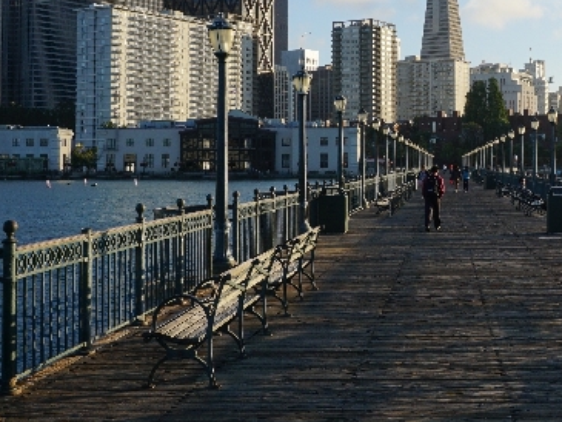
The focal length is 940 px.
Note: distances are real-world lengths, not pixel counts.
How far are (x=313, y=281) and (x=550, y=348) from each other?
577 cm

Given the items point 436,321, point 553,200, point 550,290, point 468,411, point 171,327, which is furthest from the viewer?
point 553,200

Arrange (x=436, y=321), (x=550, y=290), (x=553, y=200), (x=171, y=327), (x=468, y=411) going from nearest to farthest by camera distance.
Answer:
(x=468, y=411) → (x=171, y=327) → (x=436, y=321) → (x=550, y=290) → (x=553, y=200)

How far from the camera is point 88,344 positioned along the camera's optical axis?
10.6 meters

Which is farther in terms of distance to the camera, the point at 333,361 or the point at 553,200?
the point at 553,200

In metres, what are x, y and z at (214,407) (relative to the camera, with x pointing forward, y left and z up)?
(8.13, 0.50, -1.60)

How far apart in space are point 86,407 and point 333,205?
18259 mm

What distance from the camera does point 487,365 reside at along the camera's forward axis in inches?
362

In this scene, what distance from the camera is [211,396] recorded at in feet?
27.9

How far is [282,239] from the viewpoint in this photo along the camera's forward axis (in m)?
22.6

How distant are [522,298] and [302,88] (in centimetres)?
1464

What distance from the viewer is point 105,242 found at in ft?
36.3

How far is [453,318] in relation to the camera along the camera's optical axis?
39.4 feet

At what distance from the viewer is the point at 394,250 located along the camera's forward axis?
21.2m

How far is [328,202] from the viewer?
26.4 meters

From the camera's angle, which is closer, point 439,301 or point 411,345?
point 411,345

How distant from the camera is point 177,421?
25.4 feet

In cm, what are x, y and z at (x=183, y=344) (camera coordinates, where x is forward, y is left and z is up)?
(899, 84, -119)

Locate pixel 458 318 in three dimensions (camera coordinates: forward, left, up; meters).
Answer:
(12.00, -2.27, -1.38)

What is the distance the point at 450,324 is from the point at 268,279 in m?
2.54

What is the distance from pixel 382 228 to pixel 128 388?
1972cm

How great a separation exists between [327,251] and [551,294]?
8.10 metres

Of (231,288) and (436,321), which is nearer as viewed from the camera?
(231,288)
